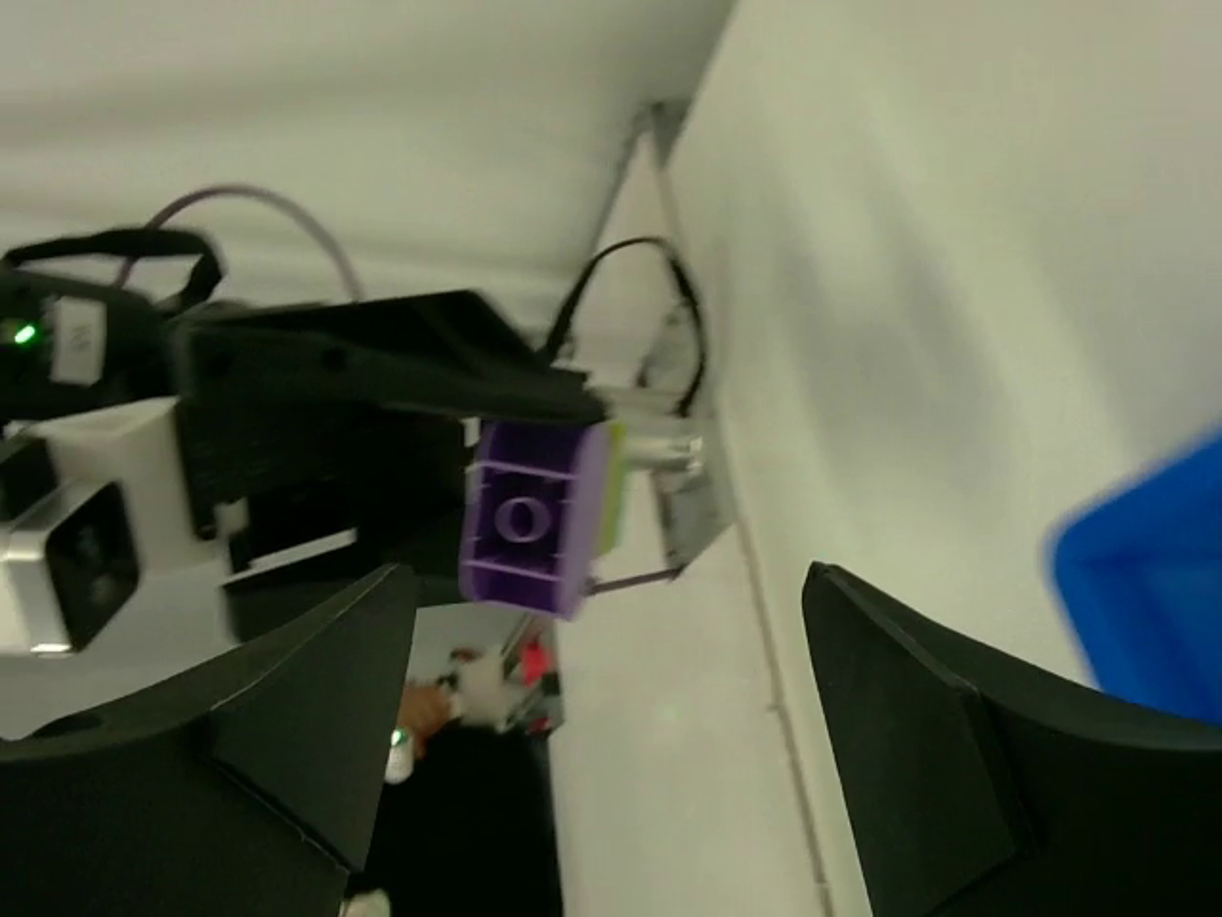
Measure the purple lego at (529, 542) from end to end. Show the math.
Actual size ~ 5.5 cm
Endpoints: (520, 606), (547, 426)
Size in the image = sqrt((547 - 520)**2 + (606 - 426)**2) = 182 px
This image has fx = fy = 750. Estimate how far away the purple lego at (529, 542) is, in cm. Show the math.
Distance = focal length * actual size / size in the image = 750 * 5.5 / 182 = 22.7 cm
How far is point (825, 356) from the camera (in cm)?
43.0
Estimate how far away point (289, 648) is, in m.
0.098
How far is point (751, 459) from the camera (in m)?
0.513
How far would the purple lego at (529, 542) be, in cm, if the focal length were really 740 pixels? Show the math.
Distance = focal length * actual size / size in the image = 740 * 5.5 / 182 = 22.4 cm
